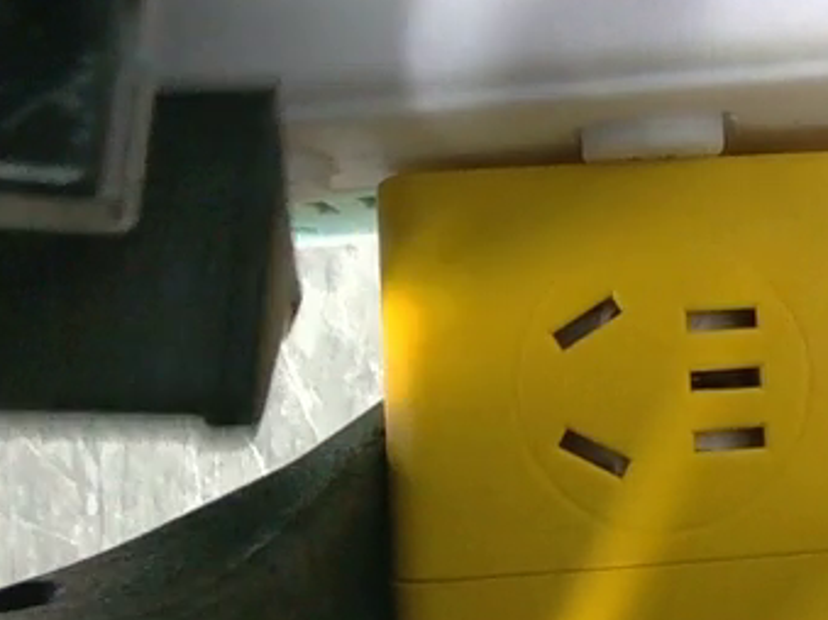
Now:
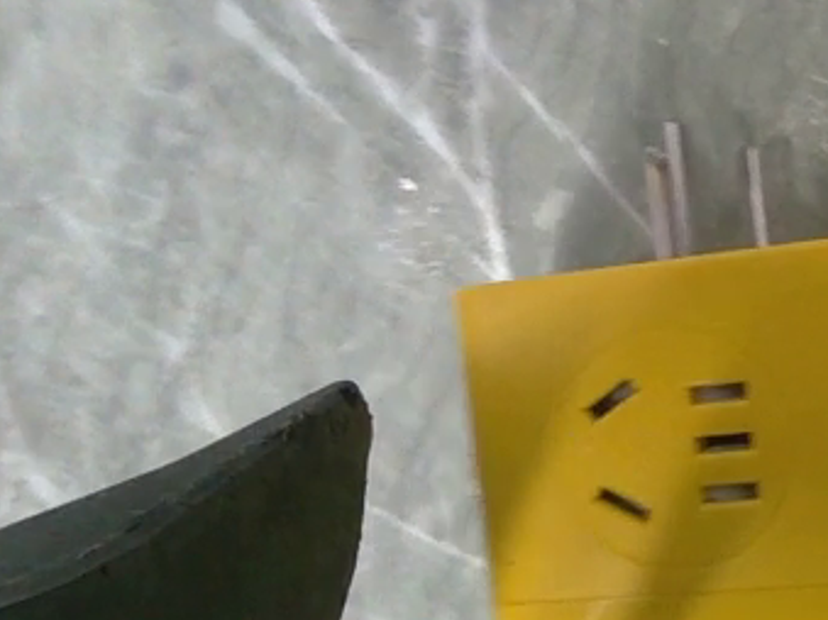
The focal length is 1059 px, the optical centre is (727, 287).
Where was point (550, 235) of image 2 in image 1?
hidden
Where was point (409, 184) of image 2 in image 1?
hidden
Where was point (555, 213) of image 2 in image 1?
hidden
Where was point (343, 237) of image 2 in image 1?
hidden
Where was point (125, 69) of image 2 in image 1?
hidden
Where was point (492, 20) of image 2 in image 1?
hidden
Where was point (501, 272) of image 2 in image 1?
hidden
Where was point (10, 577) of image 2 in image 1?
on the gripper
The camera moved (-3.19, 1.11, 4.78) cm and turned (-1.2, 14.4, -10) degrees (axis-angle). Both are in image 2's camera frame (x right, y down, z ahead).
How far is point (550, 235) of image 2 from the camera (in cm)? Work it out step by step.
In image 1: hidden, so can't triangulate
Depth by eye ≈ 19.9 cm
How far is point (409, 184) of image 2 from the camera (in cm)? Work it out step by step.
In image 1: hidden, so can't triangulate
Depth by eye ≈ 20.3 cm
